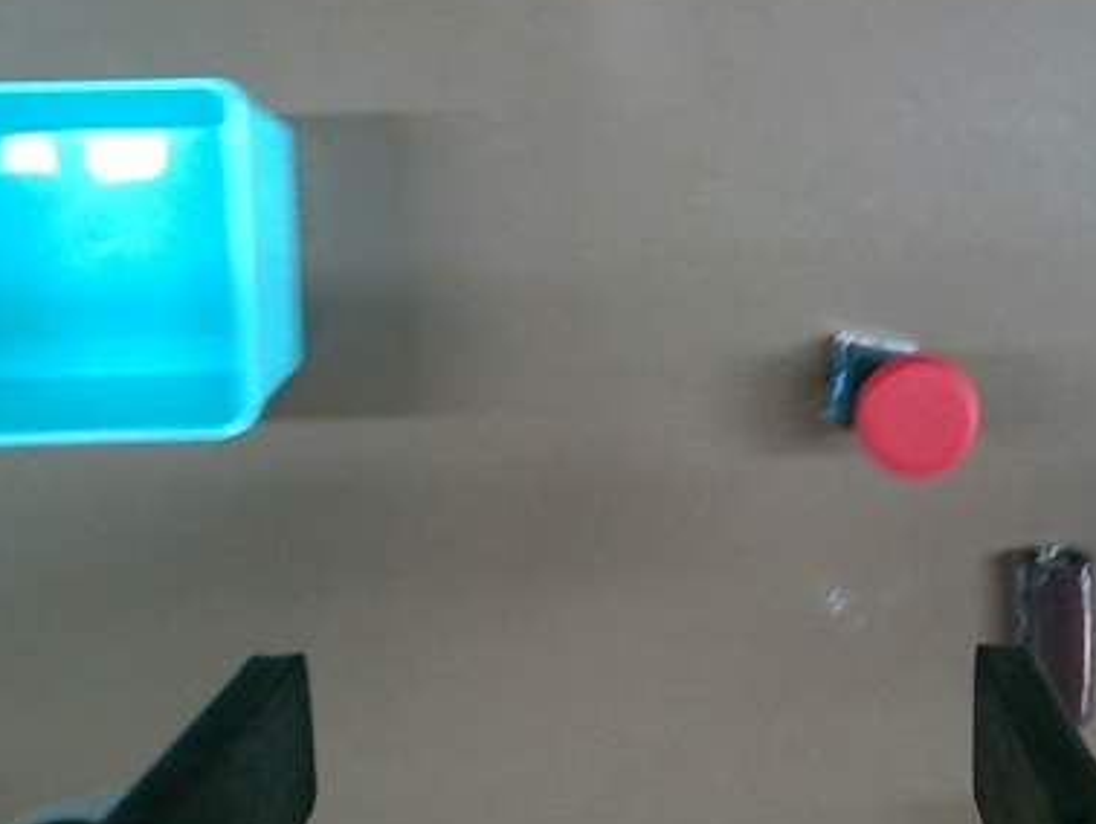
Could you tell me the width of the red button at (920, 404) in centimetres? About 3.7 cm
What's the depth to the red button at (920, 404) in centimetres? About 34.5 cm
